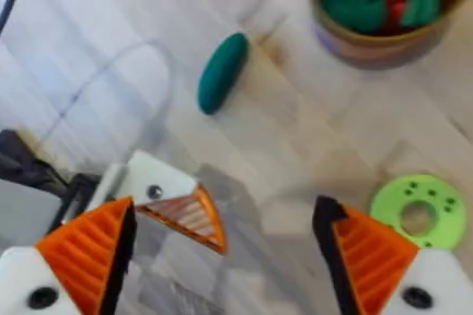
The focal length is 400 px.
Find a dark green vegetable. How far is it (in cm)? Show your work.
Pixel: (227, 61)
Edge pixels: (202, 110), (241, 33)
Span in the image = sqrt((241 - 202)**2 + (110 - 33)**2) = 86 px
True span ~ 9.0 cm
Distance from the camera = focal length * true span / span in the image = 400 * 9.0 / 86 = 41.9 cm
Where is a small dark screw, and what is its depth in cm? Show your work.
Pixel: (44, 295)
Edge pixels: (29, 298), (57, 298)
Span in the image = 57 - 29 = 28 px
True span ~ 1.1 cm
Distance from the camera = focal length * true span / span in the image = 400 * 1.1 / 28 = 15.7 cm
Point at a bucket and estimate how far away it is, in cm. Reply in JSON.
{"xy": [370, 50], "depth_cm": 36.1}
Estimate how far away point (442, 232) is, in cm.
39.5
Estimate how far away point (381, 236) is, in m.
0.16
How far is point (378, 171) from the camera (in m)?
0.42
